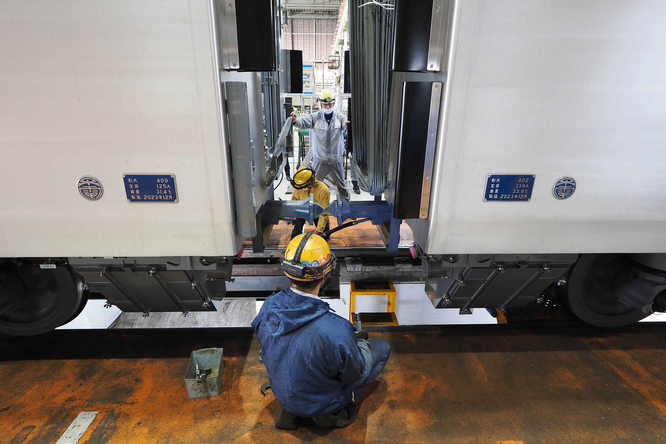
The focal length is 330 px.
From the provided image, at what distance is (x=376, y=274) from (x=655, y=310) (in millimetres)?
1904

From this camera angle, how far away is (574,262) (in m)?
2.14

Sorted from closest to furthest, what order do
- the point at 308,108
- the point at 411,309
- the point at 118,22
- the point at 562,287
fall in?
the point at 118,22
the point at 562,287
the point at 411,309
the point at 308,108

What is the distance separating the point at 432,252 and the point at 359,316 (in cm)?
112

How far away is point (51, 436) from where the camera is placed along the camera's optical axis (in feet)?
5.66

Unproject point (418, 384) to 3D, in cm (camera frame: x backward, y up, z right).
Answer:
(-203, -101, 54)

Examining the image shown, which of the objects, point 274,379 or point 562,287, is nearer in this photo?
point 274,379

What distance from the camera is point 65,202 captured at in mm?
1573

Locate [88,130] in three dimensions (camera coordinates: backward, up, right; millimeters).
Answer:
(-1457, 412, -1096)

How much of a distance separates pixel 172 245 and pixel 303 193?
190 centimetres

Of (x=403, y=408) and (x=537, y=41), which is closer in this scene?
(x=537, y=41)

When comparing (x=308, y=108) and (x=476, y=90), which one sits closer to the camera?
(x=476, y=90)

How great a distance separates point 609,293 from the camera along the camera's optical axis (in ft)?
7.80

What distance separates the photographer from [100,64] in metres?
1.38

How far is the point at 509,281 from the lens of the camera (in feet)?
6.97

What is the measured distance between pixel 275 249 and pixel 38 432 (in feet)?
6.28

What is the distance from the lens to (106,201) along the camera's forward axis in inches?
61.7

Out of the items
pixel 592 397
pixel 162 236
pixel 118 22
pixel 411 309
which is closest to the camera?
pixel 118 22

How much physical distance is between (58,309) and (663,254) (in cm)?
393

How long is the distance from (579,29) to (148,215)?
214cm

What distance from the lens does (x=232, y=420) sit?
1799 mm

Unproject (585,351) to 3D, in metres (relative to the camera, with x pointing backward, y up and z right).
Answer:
(-2.30, -0.92, 1.79)

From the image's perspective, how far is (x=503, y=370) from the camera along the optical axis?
2146 mm
